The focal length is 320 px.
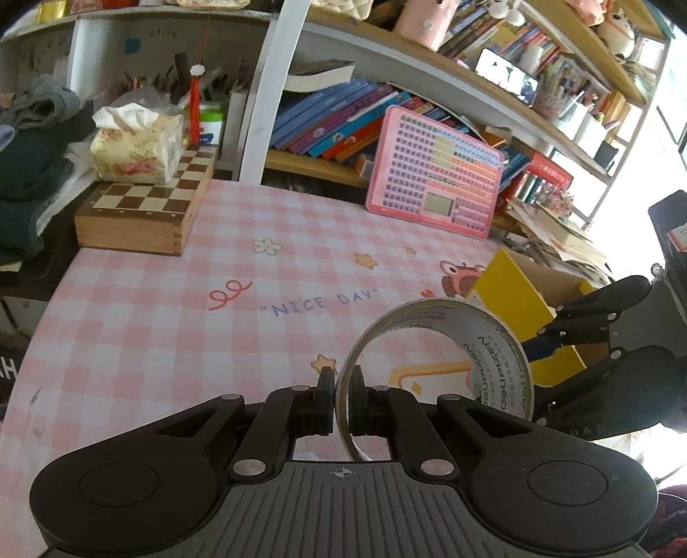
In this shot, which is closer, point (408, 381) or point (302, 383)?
point (302, 383)

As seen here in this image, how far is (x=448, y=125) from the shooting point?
57.2 cm

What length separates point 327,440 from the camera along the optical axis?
0.244 m

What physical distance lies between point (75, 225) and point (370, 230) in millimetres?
448

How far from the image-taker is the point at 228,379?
0.838 feet

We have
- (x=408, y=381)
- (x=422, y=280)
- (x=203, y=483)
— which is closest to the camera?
(x=203, y=483)

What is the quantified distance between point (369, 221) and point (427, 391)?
0.340 meters

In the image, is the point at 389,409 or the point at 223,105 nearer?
the point at 389,409

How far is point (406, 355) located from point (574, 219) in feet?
2.832

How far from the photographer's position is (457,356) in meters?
0.369

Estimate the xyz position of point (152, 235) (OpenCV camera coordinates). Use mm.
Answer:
(-217, -69, 313)

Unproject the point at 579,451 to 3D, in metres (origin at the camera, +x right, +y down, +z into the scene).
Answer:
(0.056, 0.037, 0.054)

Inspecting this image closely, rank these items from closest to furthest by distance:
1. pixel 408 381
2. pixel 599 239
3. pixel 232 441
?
1. pixel 232 441
2. pixel 408 381
3. pixel 599 239

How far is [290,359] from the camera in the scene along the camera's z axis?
293 millimetres

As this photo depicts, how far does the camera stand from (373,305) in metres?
0.391

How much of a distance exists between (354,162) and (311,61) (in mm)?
296

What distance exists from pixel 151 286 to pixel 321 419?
0.934 ft

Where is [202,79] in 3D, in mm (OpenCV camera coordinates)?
(-269, -410, 460)

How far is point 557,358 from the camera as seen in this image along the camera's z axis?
267 mm

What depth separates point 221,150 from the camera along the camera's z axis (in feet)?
1.782

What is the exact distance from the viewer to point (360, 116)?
0.561m

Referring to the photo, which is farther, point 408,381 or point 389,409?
point 408,381

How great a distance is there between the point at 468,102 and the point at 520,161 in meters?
0.206
